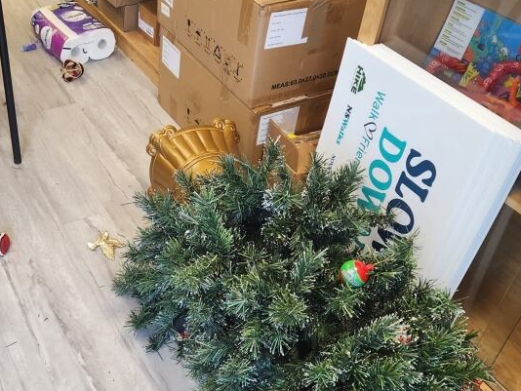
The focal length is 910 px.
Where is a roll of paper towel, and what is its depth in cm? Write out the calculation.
Pixel: (72, 32)
Opposite edges: (32, 17), (112, 50)
Apparent size = sqrt((112 - 32)^2 + (50 - 17)^2) = 87 px
Actual size ≈ 30.5 cm
Distance = focal length * actual size / apparent size = 910 * 30.5 / 87 = 319.0 cm
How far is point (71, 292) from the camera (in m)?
2.35
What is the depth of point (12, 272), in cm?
239.3
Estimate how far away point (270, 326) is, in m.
1.90
